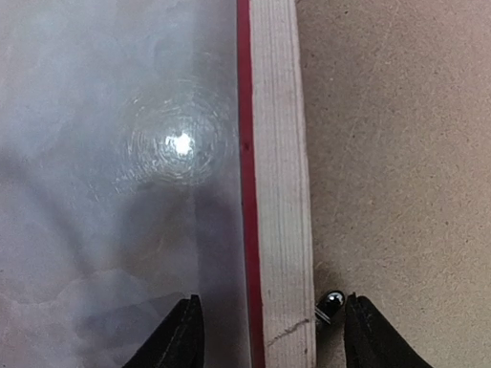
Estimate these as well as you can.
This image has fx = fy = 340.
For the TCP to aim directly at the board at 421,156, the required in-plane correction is 0.05 m to the right and 0.03 m up.
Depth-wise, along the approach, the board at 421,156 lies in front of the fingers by 0.04 m.
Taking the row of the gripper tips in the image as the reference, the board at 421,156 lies above it.
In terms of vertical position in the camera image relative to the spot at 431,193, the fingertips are further down.
